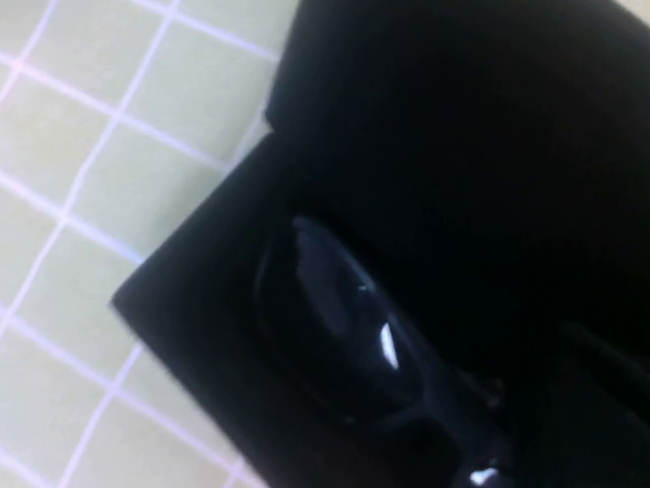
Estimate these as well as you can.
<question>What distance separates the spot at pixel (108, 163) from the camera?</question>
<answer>9.1 inches</answer>
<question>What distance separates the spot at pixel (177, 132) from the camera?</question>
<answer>8.9 inches</answer>
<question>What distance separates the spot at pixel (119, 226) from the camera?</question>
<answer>8.9 inches</answer>
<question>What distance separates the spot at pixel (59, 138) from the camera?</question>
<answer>9.4 inches</answer>
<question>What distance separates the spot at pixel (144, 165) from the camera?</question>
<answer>8.9 inches</answer>
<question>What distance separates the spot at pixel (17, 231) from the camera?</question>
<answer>9.4 inches</answer>
